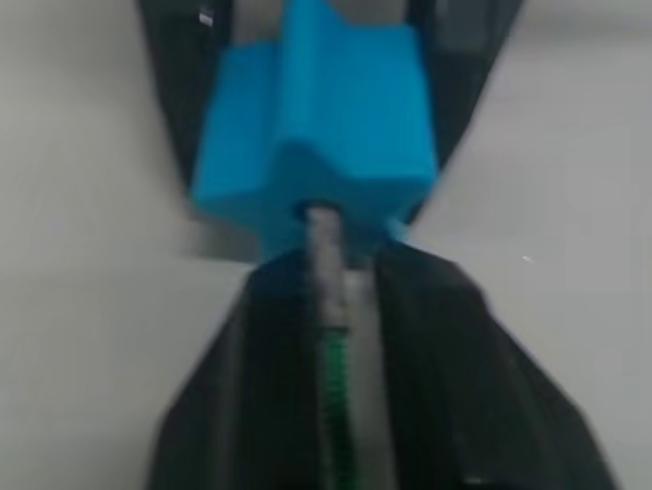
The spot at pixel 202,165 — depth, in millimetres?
approx. 96 mm
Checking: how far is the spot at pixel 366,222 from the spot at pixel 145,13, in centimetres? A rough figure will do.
approx. 4 cm
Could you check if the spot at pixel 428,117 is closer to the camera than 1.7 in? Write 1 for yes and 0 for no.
0
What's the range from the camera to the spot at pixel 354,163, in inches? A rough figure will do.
approx. 3 in
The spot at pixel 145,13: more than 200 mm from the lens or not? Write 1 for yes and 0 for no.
0
